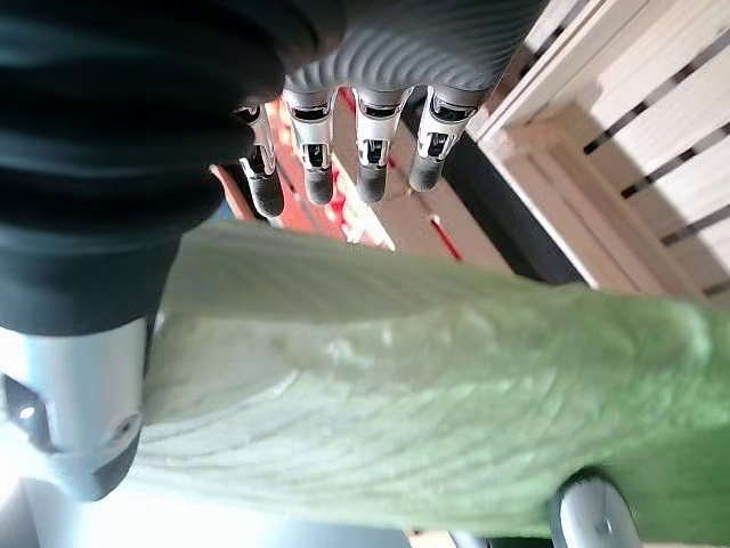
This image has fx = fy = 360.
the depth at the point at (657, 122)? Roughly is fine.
about 440 mm
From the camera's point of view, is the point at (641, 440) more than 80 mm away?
yes
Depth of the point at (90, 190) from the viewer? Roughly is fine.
about 49 mm
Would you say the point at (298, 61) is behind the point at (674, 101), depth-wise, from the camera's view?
no
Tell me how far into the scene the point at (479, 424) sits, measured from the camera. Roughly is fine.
about 109 mm
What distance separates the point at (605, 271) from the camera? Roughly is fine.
about 450 mm
